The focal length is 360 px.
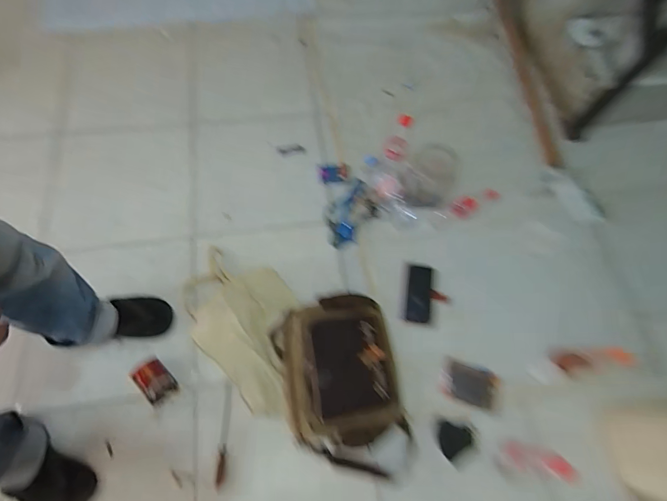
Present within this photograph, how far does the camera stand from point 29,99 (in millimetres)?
1142

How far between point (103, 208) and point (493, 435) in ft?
4.301

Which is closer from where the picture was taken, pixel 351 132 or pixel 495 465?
pixel 495 465

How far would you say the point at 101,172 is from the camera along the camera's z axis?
3.846 feet

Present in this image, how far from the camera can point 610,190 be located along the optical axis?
1159 millimetres

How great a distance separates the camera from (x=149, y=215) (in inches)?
46.93

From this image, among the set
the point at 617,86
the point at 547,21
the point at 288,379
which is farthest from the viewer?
the point at 547,21

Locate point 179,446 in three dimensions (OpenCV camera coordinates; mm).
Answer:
(-357, 452, 822)

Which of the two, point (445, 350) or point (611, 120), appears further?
point (611, 120)

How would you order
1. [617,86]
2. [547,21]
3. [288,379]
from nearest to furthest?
[288,379]
[617,86]
[547,21]

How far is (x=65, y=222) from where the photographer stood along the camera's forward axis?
113.1 centimetres

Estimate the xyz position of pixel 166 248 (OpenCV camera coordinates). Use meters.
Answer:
(-0.456, -0.004, 0.972)

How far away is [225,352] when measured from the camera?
0.858 meters

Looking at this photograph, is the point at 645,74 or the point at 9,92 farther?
the point at 9,92

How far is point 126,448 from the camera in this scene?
2.650 feet

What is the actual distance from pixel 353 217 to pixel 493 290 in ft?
1.441

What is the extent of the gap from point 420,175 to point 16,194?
1225 millimetres

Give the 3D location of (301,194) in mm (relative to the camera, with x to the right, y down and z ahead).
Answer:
(-104, -179, 1140)

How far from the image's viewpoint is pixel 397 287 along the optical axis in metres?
0.969

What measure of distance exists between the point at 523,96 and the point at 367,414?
3.799 ft

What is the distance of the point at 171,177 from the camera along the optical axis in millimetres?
1199

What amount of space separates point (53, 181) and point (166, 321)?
26.01 inches

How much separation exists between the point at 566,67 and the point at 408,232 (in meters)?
0.735
